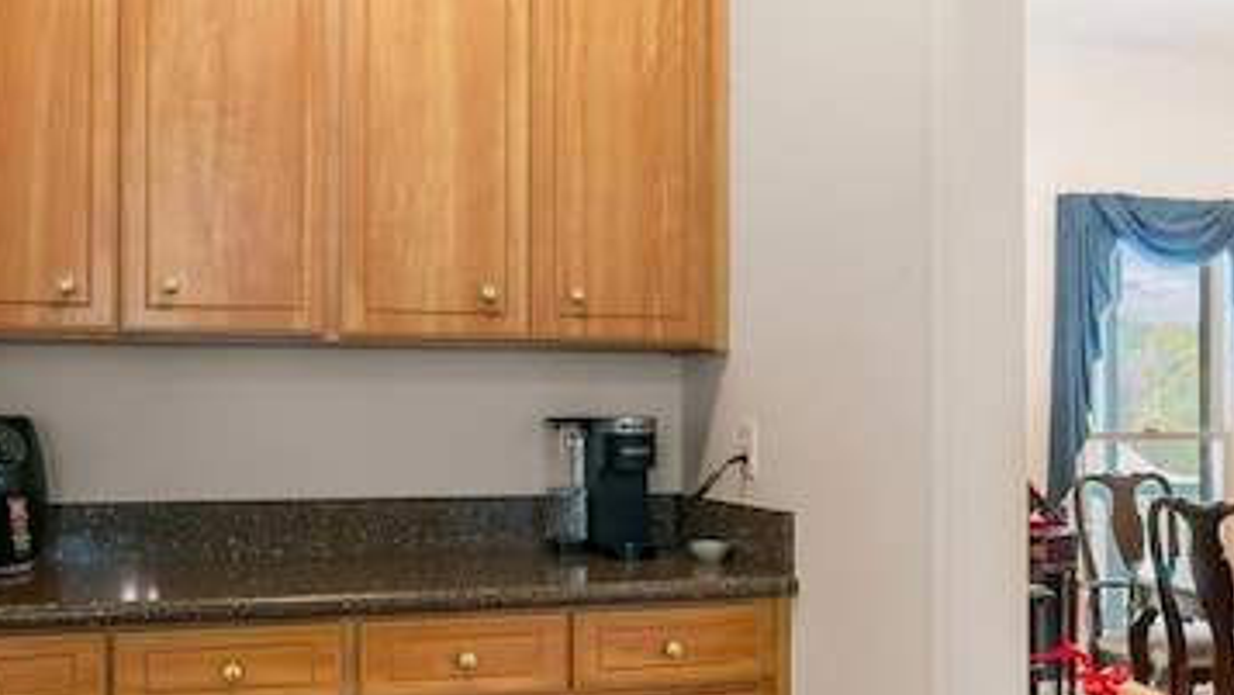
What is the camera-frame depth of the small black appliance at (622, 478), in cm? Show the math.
Opposite edges: (622, 415), (622, 559)
Real span parallel to the image plane ≈ 32.2 cm
Span in the image = 559 - 415 = 144 px
Focal length ≈ 1230 px
Depth = focal length × real span / span in the image = 1230 × 32.2 / 144 = 275.0 cm
